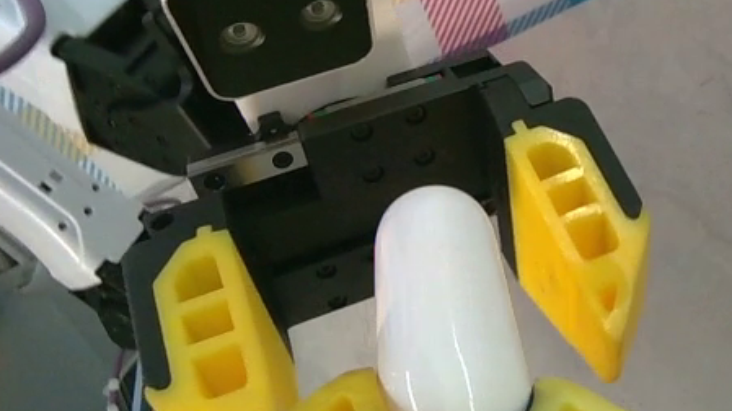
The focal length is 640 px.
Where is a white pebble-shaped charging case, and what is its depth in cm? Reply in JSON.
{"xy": [442, 338], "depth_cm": 8.6}
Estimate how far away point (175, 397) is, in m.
0.133
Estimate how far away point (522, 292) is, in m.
0.490
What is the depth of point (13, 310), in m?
0.715
